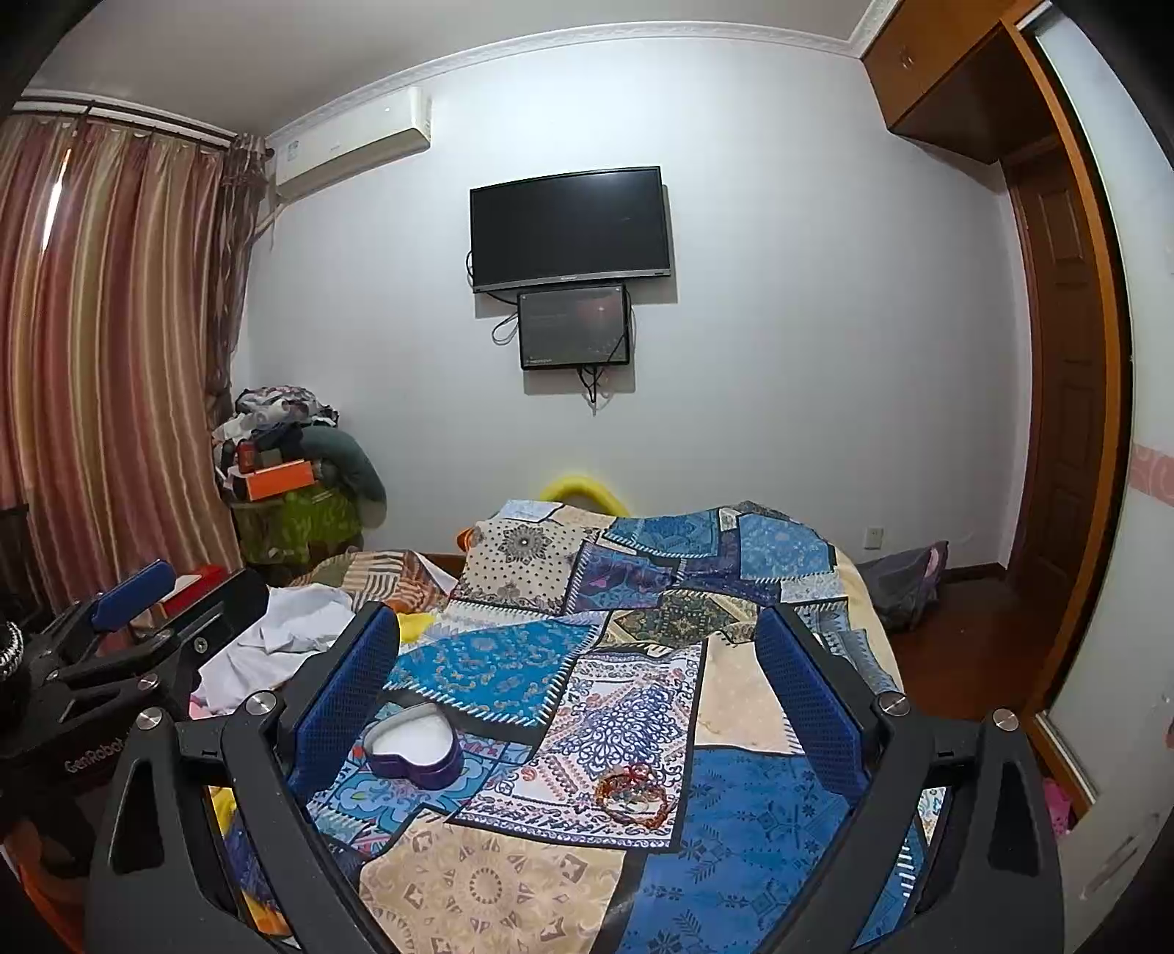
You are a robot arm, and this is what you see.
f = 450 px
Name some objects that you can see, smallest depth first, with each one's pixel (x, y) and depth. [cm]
1. beaded bracelet: [630, 784]; 30.9 cm
2. patchwork bedspread: [634, 778]; 31.5 cm
3. purple heart-shaped box: [417, 744]; 37.9 cm
4. gray bag: [900, 586]; 131.3 cm
5. white air conditioner: [383, 130]; 135.2 cm
6. orange box: [263, 483]; 139.4 cm
7. black flat-screen television: [608, 224]; 141.4 cm
8. small black monitor: [578, 326]; 151.7 cm

